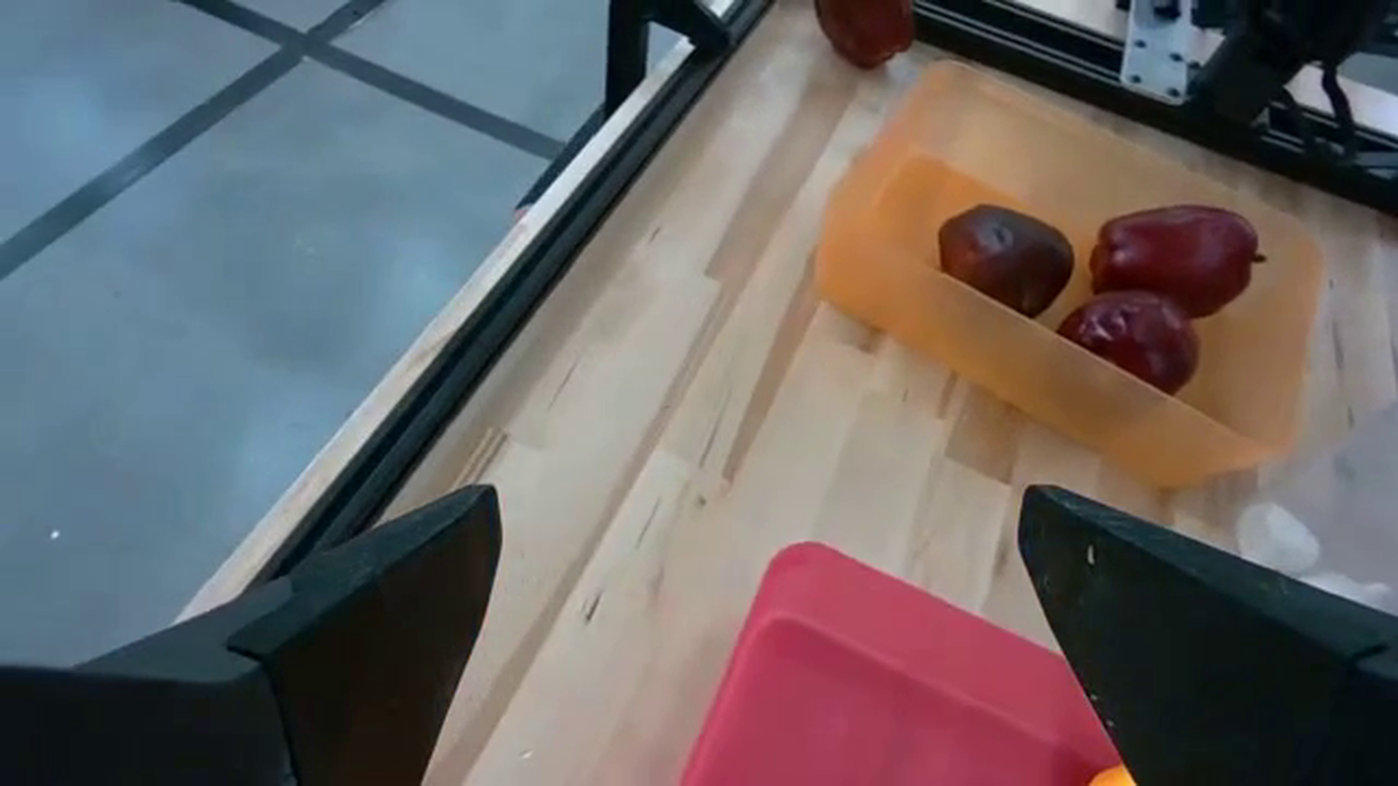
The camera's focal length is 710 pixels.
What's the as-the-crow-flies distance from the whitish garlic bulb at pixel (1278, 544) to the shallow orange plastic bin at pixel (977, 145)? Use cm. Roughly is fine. 30cm
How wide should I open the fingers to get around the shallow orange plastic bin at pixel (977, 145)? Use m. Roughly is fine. 0.26m
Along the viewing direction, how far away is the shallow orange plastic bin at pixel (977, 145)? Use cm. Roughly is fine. 49cm
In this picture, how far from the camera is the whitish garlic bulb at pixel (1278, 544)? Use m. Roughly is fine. 0.38m
